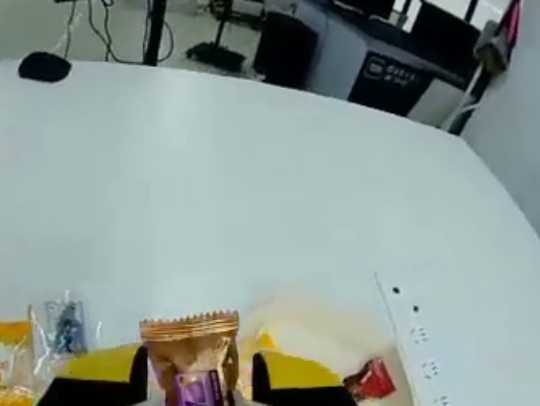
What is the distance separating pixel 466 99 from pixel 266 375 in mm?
2671

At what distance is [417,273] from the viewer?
1.328 feet

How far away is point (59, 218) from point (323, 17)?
2435mm

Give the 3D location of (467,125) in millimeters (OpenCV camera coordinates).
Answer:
(1557, -558, 2281)

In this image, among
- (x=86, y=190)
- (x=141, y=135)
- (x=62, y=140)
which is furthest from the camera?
(x=141, y=135)

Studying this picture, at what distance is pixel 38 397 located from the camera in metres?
0.162

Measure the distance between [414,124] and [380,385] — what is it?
71.4 cm

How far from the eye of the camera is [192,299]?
0.278 meters

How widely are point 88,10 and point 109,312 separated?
3.750 m

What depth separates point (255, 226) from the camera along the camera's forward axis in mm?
366

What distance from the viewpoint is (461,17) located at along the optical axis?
111.28 inches

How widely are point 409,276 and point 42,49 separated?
2816 mm

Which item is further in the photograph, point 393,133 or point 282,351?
point 393,133

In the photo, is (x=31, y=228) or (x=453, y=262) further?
(x=453, y=262)

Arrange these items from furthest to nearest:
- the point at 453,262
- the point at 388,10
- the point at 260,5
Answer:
1. the point at 260,5
2. the point at 388,10
3. the point at 453,262

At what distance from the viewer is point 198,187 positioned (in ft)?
1.246

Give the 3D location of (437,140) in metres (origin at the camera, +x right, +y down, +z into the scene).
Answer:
(0.437, -0.152, 0.799)

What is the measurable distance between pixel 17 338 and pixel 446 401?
1.302ft

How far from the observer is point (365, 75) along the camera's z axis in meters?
1.973

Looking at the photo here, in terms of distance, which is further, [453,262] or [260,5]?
[260,5]

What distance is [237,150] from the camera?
1.501ft

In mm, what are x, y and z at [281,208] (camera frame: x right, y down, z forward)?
(13, 7, 401)

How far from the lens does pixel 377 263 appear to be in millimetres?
390
